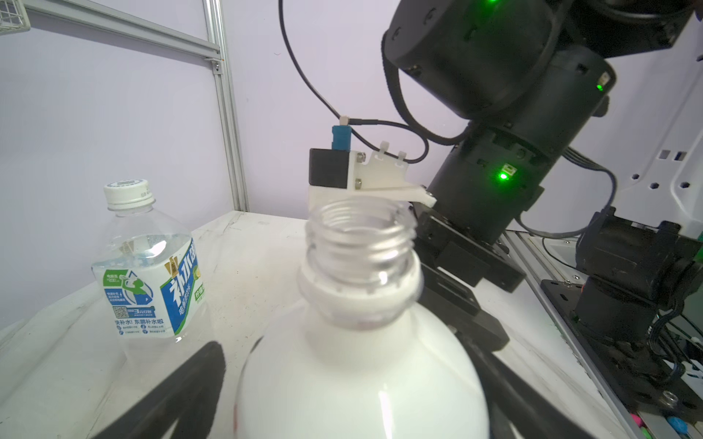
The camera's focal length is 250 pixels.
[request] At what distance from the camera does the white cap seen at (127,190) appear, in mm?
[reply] Estimated at 201 millimeters.
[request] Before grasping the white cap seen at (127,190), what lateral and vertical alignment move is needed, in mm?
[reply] 178 millimeters left and 15 millimeters up, then it's aligned.
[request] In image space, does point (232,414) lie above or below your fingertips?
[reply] Point (232,414) appears below the fingertips in the picture.
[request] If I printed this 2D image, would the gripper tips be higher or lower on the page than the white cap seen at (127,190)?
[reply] The gripper tips are lower in the 2D image.
